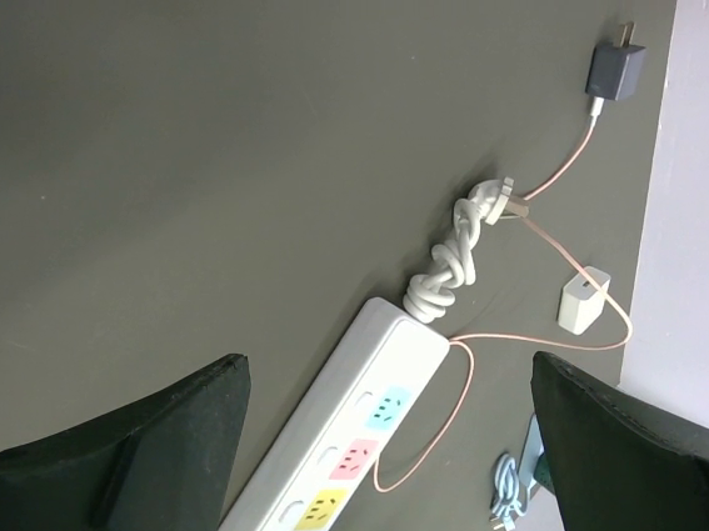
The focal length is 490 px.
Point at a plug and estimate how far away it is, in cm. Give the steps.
Location: (617, 65)
Edge pixels: (593, 54), (641, 65)
Size in pixels = √((641 − 593)² + (65 − 54)²) = 49 px
Real size ≈ 3.8 cm
Depth = focal length × real size ÷ size in pixels = 490 × 3.8 ÷ 49 = 38.0 cm
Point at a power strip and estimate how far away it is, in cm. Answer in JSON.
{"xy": [388, 355], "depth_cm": 30.3}
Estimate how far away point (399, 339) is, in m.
0.303
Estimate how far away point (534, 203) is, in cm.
40.6
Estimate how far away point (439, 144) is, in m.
0.291
